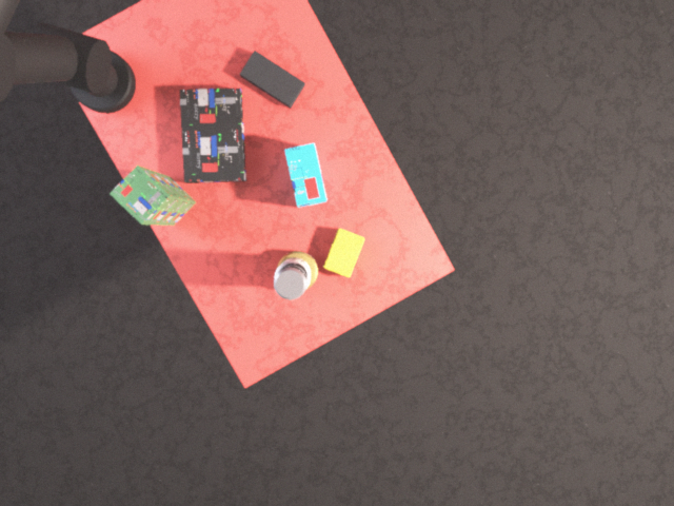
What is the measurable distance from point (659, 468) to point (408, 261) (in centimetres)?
145.9

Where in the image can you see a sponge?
(343, 252)

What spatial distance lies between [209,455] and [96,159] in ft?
3.538

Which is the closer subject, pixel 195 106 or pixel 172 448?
pixel 195 106

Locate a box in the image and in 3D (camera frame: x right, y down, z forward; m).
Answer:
[305, 175], at (-0.062, -0.154, 1.051)

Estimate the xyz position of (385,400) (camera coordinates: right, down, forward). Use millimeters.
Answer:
(171, 512, 1844)

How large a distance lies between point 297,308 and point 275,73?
494mm

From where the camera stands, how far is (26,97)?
175.7 centimetres

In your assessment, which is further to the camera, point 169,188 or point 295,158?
point 295,158

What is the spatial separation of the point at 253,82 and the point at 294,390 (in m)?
1.108

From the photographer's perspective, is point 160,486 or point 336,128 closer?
point 336,128

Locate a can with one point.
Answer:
[291,281]

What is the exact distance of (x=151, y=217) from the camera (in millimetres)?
929

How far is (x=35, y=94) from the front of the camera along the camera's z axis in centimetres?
175.7

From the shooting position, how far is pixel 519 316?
1851mm

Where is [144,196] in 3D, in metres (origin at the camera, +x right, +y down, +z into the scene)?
(-0.332, -0.097, 0.913)

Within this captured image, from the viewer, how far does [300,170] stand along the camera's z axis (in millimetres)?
1051

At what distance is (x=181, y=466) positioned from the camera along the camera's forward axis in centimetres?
182.7

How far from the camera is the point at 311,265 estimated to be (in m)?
1.101

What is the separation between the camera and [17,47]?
2.450 ft
